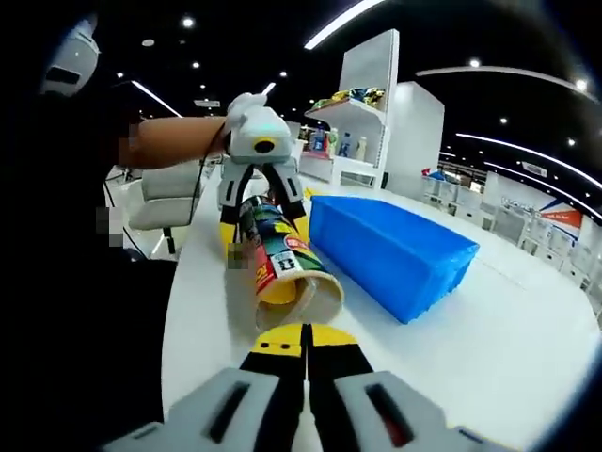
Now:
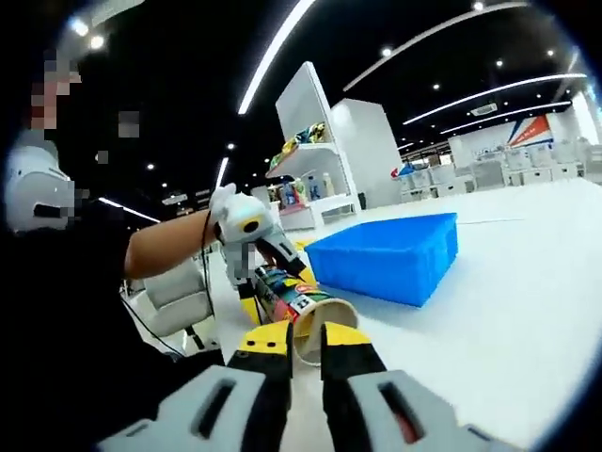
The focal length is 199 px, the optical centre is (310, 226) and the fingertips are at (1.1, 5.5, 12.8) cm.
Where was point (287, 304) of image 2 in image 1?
[267, 256]
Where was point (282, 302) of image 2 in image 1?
[263, 250]
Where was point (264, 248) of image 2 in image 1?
[270, 176]
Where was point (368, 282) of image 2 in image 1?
[362, 264]
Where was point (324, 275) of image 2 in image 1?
[320, 234]
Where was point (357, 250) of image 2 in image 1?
[366, 227]
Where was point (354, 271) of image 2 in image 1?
[352, 246]
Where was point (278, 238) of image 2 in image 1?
[289, 172]
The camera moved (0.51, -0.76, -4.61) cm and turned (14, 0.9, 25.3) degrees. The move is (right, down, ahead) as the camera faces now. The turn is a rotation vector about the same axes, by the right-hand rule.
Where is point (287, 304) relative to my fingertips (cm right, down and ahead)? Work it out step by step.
In image 1: (267, 256)
Lens distortion: too large to triangulate
Depth by eye ~ 17.7 cm
Right of the camera ~ -2.3 cm
Down from the camera ~ 7.4 cm
Offset = (right, down, depth) - fingertips = (-2.3, 7.4, 17.7) - (1.1, 5.5, 12.8) = (-3.4, 1.9, 4.9) cm
Between the fingers? no
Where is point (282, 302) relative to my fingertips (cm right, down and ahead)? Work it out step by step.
In image 1: (263, 250)
Lens distortion: too large to triangulate
Depth by eye ~ 18.6 cm
Right of the camera ~ -2.8 cm
Down from the camera ~ 7.6 cm
Offset = (right, down, depth) - fingertips = (-2.8, 7.6, 18.6) - (1.1, 5.5, 12.8) = (-3.9, 2.1, 5.8) cm
Between the fingers? no
